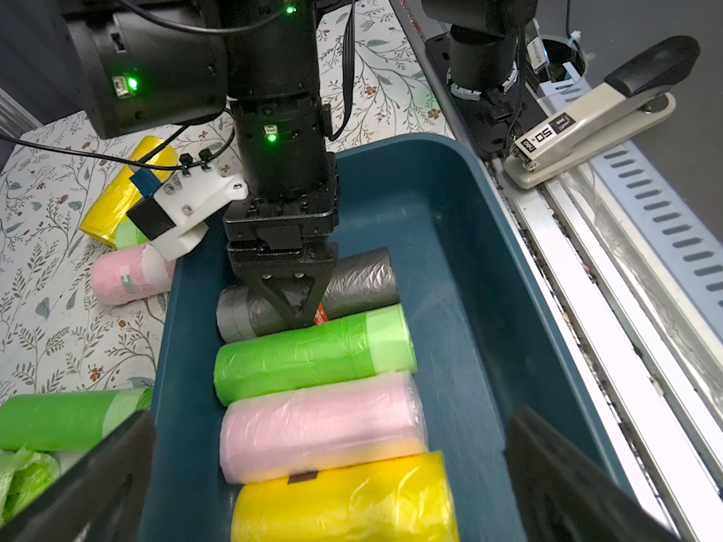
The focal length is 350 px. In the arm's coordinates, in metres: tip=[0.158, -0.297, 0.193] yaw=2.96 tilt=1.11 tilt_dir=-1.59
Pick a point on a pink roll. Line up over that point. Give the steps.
Pink roll: at (353, 422)
Where the gripper would land: (401, 460)
Error right in the picture ≈ -0.024 m
Error up in the picture ≈ 0.018 m
Picture right, in the arm's axes = (cos(yaw), sin(yaw)) = (cos(2.96), sin(2.96)) = (-0.984, 0.181)
Picture up, in the arm's axes = (-sin(yaw), cos(yaw)) = (-0.181, -0.984)
Move = error right * picture right + error up * picture up = -0.024 * (-0.984, 0.181) + 0.018 * (-0.181, -0.984) = (0.020, -0.022) m
Goal = tip + move = (0.158, -0.297) + (0.020, -0.022) = (0.178, -0.319) m
Length of the move = sqrt(0.020^2 + (-0.022)^2) = 0.030 m
Lined up already (within 0.02 m)? 0.030 >= 0.02, so no
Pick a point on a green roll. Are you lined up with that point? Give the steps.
Green roll: at (361, 345)
Where the gripper would land: (401, 460)
Error right in the picture ≈ -0.019 m
Error up in the picture ≈ 0.063 m
Picture right, in the arm's axes = (cos(yaw), sin(yaw)) = (cos(2.96), sin(2.96)) = (-0.984, 0.181)
Picture up, in the arm's axes = (-sin(yaw), cos(yaw)) = (-0.181, -0.984)
Move = error right * picture right + error up * picture up = -0.019 * (-0.984, 0.181) + 0.063 * (-0.181, -0.984) = (0.007, -0.065) m
Goal = tip + move = (0.158, -0.297) + (0.007, -0.065) = (0.165, -0.362) m
Length of the move = sqrt(0.007^2 + (-0.065)^2) = 0.065 m
Lined up (within 0.02 m)? 0.065 >= 0.02, so no
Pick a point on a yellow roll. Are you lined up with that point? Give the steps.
Yellow roll: at (389, 499)
Where the gripper would land: (401, 460)
Error right in the picture ≈ -0.007 m
Error up in the picture ≈ -0.017 m
Picture right, in the arm's axes = (cos(yaw), sin(yaw)) = (cos(2.96), sin(2.96)) = (-0.984, 0.181)
Picture up, in the arm's axes = (-sin(yaw), cos(yaw)) = (-0.181, -0.984)
Move = error right * picture right + error up * picture up = -0.007 * (-0.984, 0.181) + (-0.017) * (-0.181, -0.984) = (0.010, 0.015) m
Goal = tip + move = (0.158, -0.297) + (0.010, 0.015) = (0.168, -0.282) m
Length of the move = sqrt(0.010^2 + 0.015^2) = 0.018 m
Lined up (within 0.02 m)? 0.018 < 0.02, so yes
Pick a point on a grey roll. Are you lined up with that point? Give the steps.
Grey roll: at (361, 286)
Where the gripper would land: (401, 460)
Error right in the picture ≈ -0.017 m
Error up in the picture ≈ 0.106 m
Picture right, in the arm's axes = (cos(yaw), sin(yaw)) = (cos(2.96), sin(2.96)) = (-0.984, 0.181)
Picture up, in the arm's axes = (-sin(yaw), cos(yaw)) = (-0.181, -0.984)
Move = error right * picture right + error up * picture up = -0.017 * (-0.984, 0.181) + 0.106 * (-0.181, -0.984) = (-0.002, -0.107) m
Goal = tip + move = (0.158, -0.297) + (-0.002, -0.107) = (0.156, -0.404) m
Length of the move = sqrt((-0.002)^2 + (-0.107)^2) = 0.107 m
Lined up (within 0.02 m)? 0.107 >= 0.02, so no
